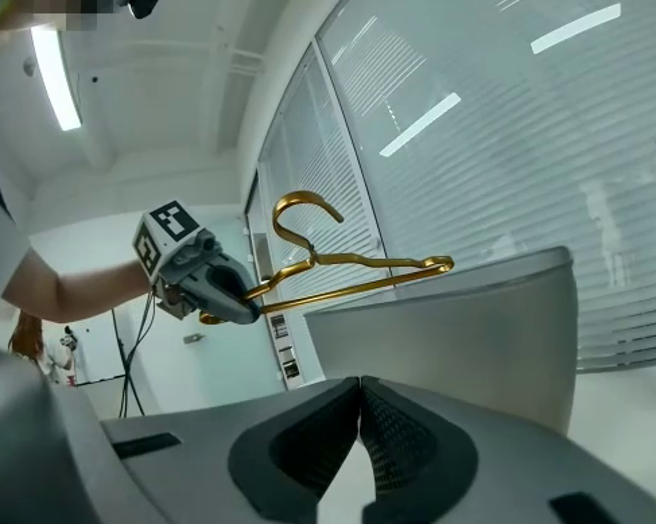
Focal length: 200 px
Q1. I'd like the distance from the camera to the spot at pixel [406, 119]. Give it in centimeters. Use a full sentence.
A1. The camera's distance to the spot at pixel [406, 119] comes out to 46.8 cm.

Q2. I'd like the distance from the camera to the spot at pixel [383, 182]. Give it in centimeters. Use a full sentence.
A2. The camera's distance to the spot at pixel [383, 182] comes out to 57.0 cm.

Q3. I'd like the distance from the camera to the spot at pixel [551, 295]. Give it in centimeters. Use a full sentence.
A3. The camera's distance to the spot at pixel [551, 295] comes out to 6.1 cm.

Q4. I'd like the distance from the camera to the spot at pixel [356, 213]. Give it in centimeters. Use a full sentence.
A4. The camera's distance to the spot at pixel [356, 213] comes out to 68.7 cm.

